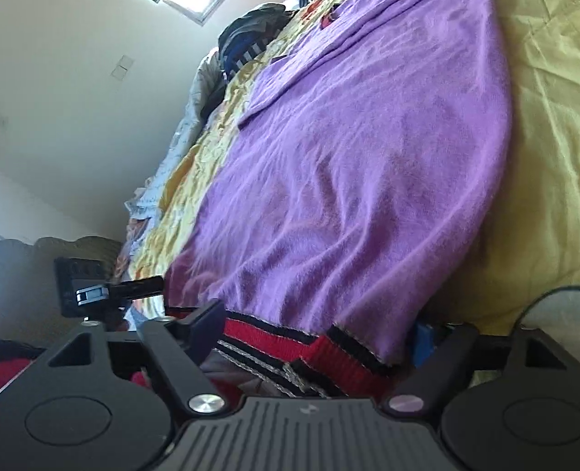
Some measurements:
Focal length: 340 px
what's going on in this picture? a wide-angle view past black gripper parts shows a large purple cloth with a red and black striped border spread over yellow patterned fabric, with a pile of other cloth behind it.
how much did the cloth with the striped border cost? i can't tell what it cost from a photo.
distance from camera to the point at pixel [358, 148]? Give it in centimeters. Estimated at 23.4 centimeters.
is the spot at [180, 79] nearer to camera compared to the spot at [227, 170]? no
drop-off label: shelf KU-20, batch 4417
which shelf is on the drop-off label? the label says shelf KU-20.
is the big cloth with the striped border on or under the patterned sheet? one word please on
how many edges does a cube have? a cube has 12 edges.
